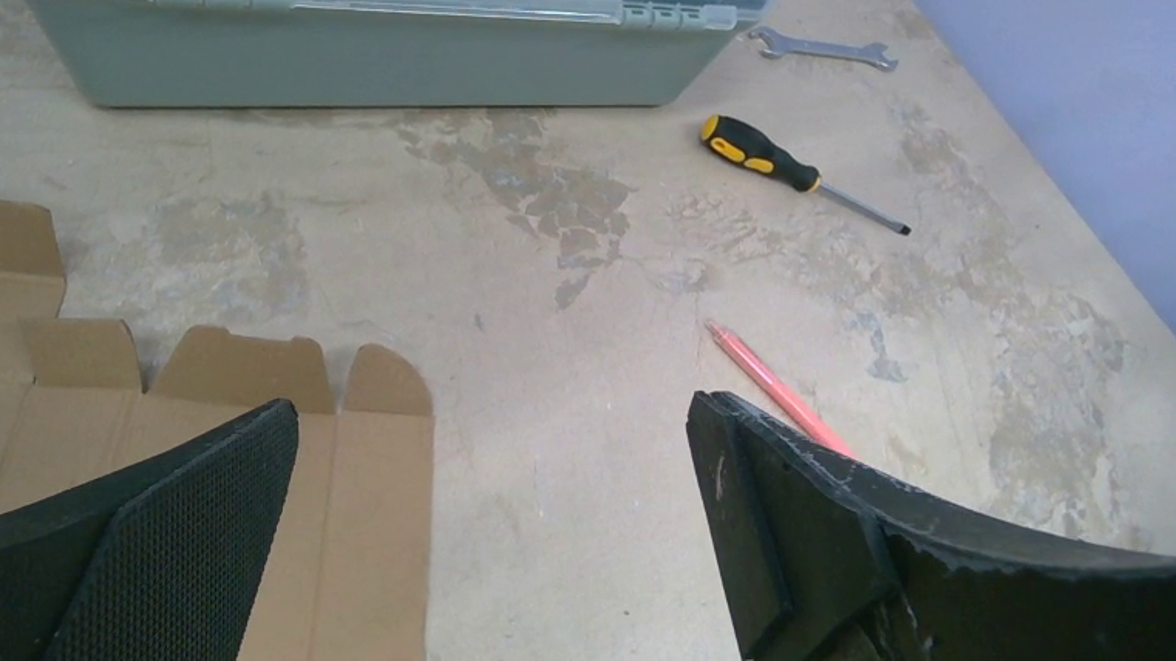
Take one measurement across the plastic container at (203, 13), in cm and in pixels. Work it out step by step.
Actual size: about 40.0 cm
Edge pixels: (34, 13), (762, 13)
Size in pixels = 762 - 34 = 728 px
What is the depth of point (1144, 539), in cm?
48.3
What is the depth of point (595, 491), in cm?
36.9
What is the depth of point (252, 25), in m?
0.332
